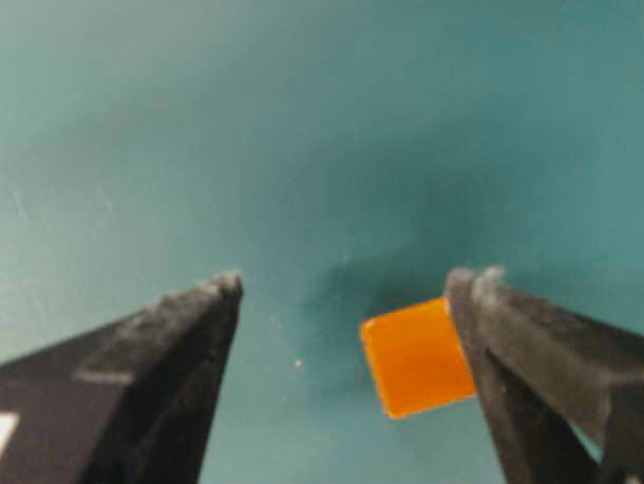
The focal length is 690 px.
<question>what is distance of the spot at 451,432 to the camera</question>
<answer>Approx. 6.8 inches</answer>
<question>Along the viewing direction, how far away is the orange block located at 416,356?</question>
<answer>Approx. 6.0 inches</answer>
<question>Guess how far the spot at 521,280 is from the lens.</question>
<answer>Approx. 6.9 inches</answer>
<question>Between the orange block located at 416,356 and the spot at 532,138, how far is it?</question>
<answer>Approx. 2.7 inches</answer>
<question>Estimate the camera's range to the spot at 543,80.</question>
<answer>Approx. 7.1 inches</answer>
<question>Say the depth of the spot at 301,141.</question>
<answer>Approx. 7.1 inches</answer>
